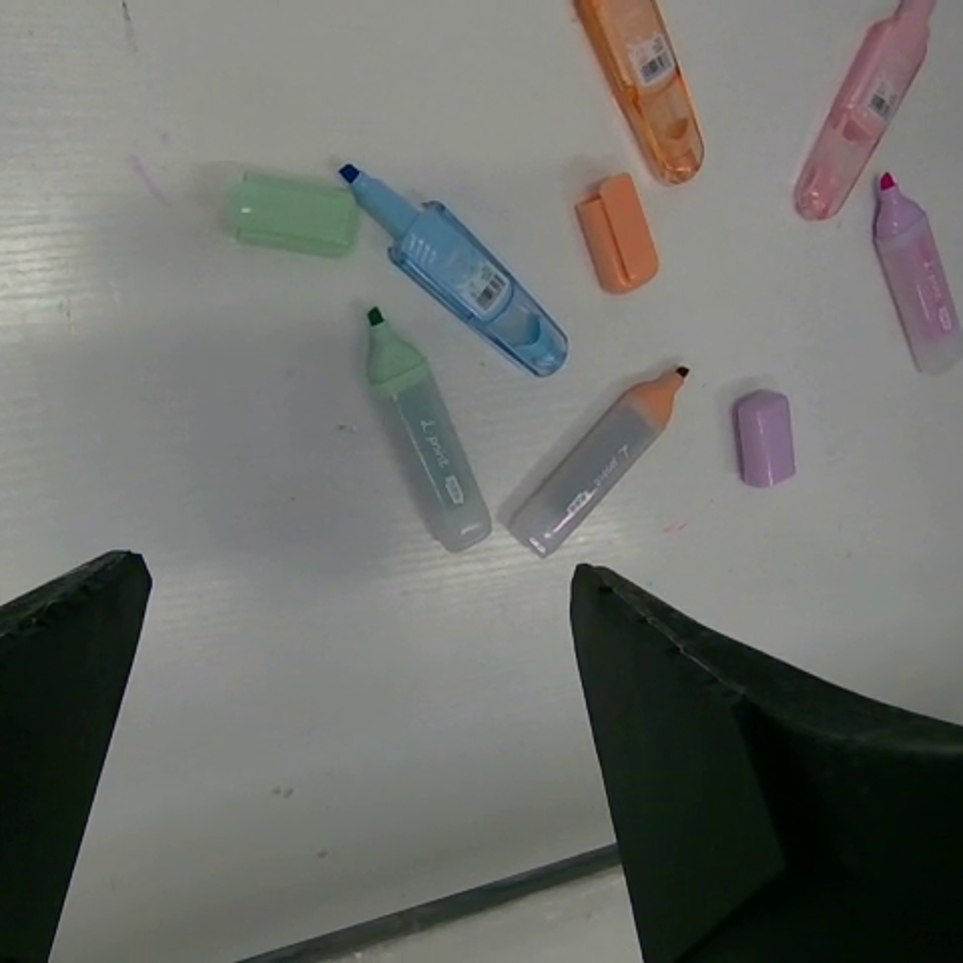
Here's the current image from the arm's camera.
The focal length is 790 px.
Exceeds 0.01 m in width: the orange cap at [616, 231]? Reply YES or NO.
YES
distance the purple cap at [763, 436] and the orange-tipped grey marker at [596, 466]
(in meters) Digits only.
0.083
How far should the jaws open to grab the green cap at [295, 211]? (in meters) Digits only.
0.023
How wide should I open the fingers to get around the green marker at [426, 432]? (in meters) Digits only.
0.023
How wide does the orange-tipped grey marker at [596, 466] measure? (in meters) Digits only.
0.023
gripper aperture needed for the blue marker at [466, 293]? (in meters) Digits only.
0.027
